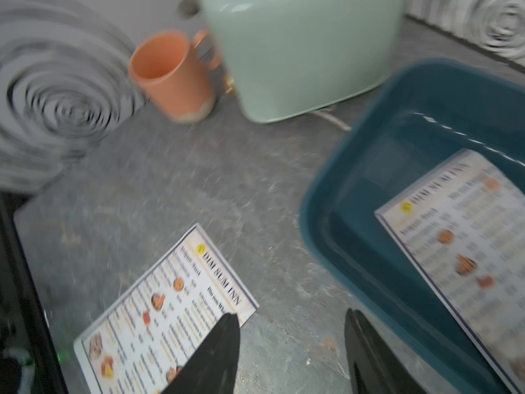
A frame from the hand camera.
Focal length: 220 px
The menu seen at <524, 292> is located 10.4 inches from the end effector's fingertips.
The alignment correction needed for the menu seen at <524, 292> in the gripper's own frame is 9.1 inches right and 3.5 inches down.
